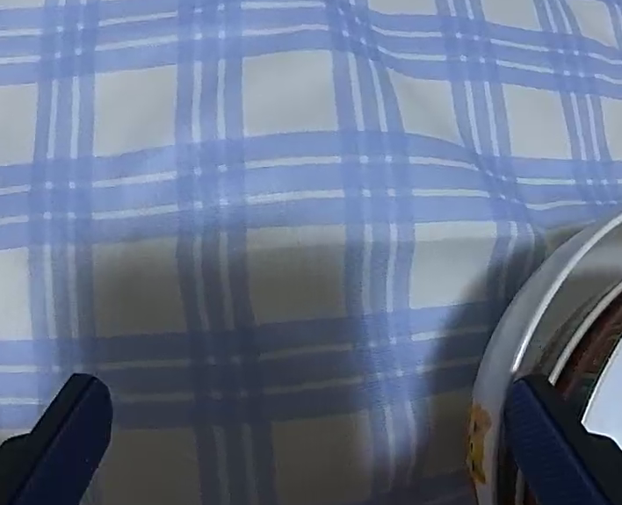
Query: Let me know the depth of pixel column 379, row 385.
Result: 15.4cm, roughly.
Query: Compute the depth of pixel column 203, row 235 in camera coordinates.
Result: It's about 15.7cm away.
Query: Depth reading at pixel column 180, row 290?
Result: Close to 15.4cm.
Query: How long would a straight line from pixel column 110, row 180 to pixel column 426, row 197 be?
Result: Looks like 9.8cm.
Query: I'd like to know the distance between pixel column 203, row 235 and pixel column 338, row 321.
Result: That's roughly 4.7cm.
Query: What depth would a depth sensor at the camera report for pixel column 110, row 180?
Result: The depth is 15.9cm.
